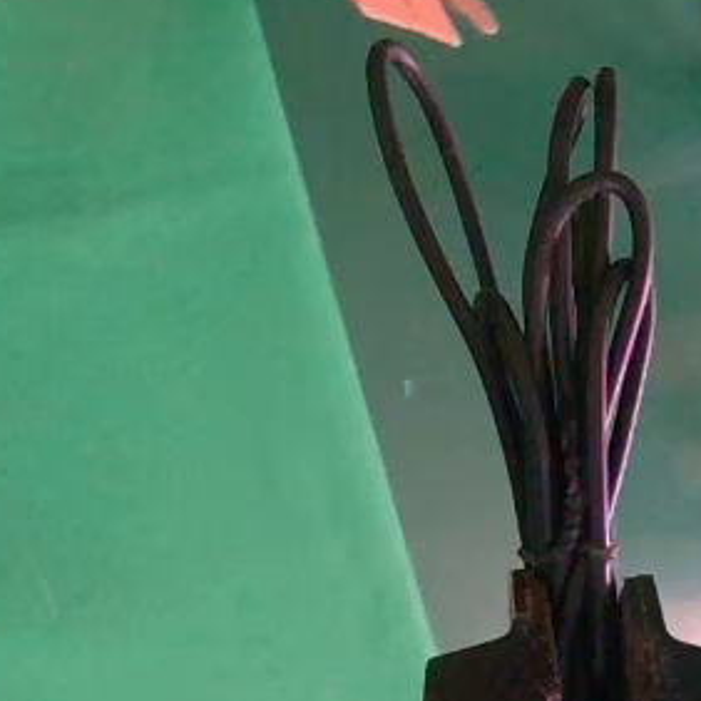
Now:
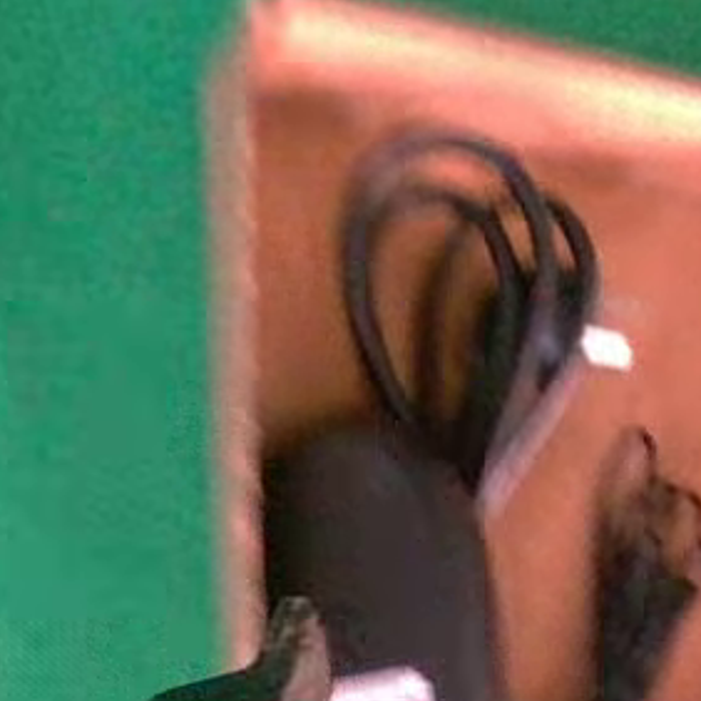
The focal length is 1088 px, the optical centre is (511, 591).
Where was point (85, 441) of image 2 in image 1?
out of view
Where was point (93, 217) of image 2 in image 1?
out of view
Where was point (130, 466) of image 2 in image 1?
out of view
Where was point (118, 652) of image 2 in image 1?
out of view
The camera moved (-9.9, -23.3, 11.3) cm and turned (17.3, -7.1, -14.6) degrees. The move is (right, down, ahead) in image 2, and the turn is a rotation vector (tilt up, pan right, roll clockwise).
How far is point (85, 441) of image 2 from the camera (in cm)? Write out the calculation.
Same point in image 1: out of view, so can't triangulate
Estimated depth ≈ 26.3 cm
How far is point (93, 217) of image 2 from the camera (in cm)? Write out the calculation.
Same point in image 1: out of view, so can't triangulate
Estimated depth ≈ 26.7 cm
